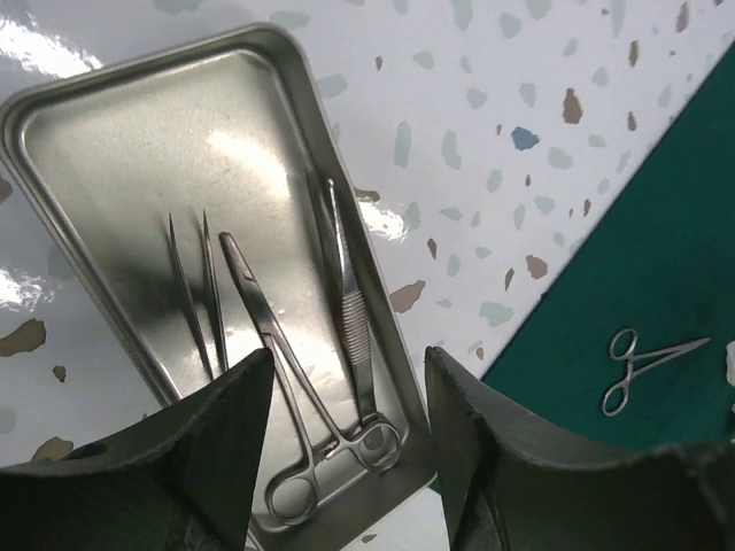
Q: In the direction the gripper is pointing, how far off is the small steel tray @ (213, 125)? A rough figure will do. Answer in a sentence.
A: The forward distance from the fingertips along the gripper's pointing direction to the small steel tray @ (213, 125) is 0.07 metres.
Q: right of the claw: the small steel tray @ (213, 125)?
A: No.
